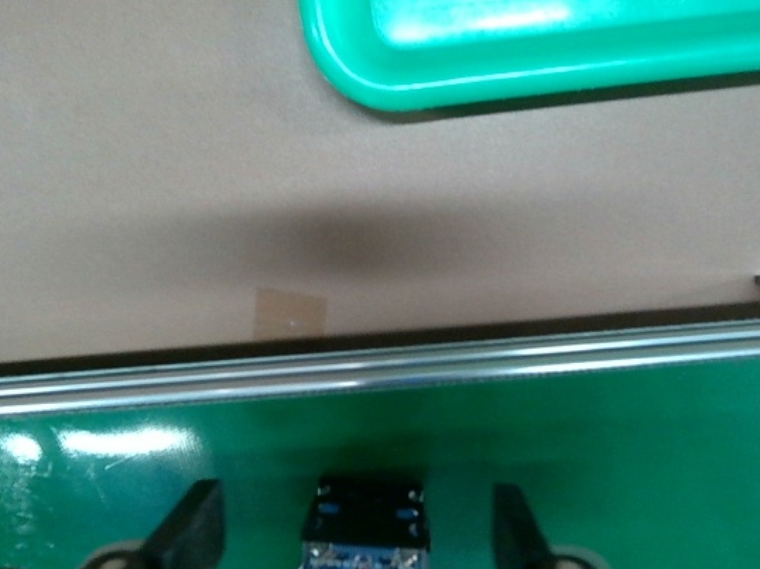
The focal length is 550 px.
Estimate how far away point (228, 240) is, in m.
0.218
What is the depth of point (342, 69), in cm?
17.6
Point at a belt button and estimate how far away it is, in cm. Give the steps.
Position in the image: (363, 551)
Edge pixels: (301, 559), (428, 559)
Size in the image = 428 - 301 = 127 px
True size ~ 3.7 cm
Depth = focal length * true size / size in the image = 550 * 3.7 / 127 = 16.0 cm
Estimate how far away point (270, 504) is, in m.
0.169
